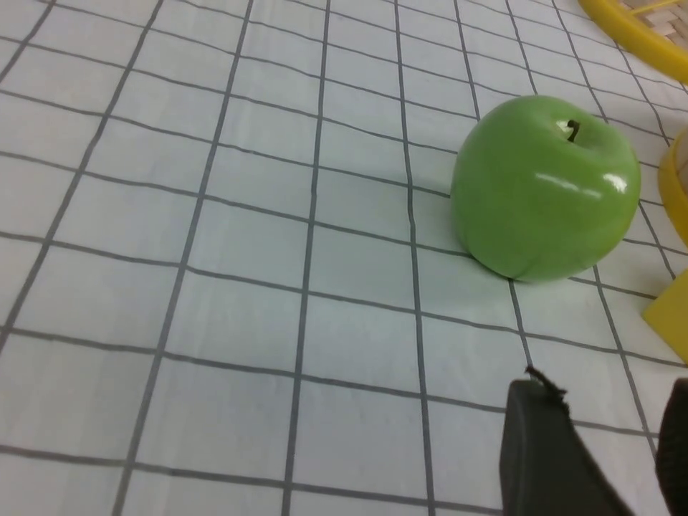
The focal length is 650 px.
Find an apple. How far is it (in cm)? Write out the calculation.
Position in the image: (547, 170)
Edges: (498, 273), (585, 111)
Size in the image = √((585 - 498)² + (273 - 111)²) = 184 px
Actual size ≈ 7.7 cm
Distance from the camera = focal length × actual size / size in the image = 650 × 7.7 / 184 = 27.2 cm
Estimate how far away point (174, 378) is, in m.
0.215
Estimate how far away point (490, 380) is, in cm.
25.4
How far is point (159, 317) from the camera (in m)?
0.229
